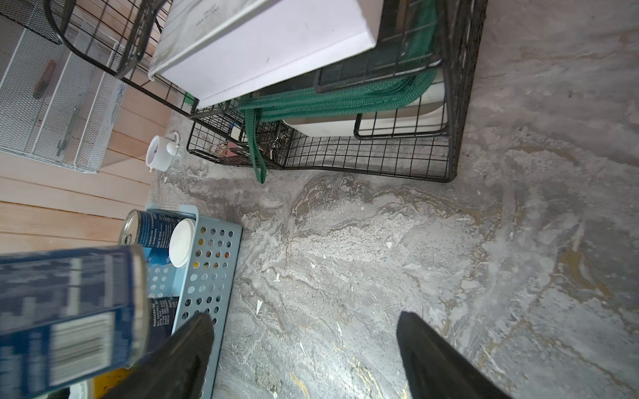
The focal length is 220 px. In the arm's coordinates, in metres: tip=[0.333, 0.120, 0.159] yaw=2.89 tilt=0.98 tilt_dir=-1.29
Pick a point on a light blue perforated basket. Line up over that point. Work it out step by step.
Light blue perforated basket: pixel (214, 269)
Spot straight below the gripper: (403, 300)
Offset right in the picture ≈ -0.252 m
Offset up in the picture ≈ 0.028 m
Picture right, in the arm's axes = (cos(yaw), sin(yaw)) = (cos(2.89), sin(2.89)) = (-0.969, 0.249)
Picture up, in the arm's axes = (-sin(yaw), cos(yaw)) = (-0.249, -0.969)
Move = offset right × picture right + offset up × picture up = -0.252 × (-0.969, 0.249) + 0.028 × (-0.249, -0.969) = (0.237, -0.090) m
Target = tip + move = (0.333, 0.120) + (0.237, -0.090) = (0.570, 0.030) m
Length of the move = √(0.237² + (-0.090)²) = 0.254 m
Lined up before moving (within 0.02 m)? 0.254 ≥ 0.02, so no
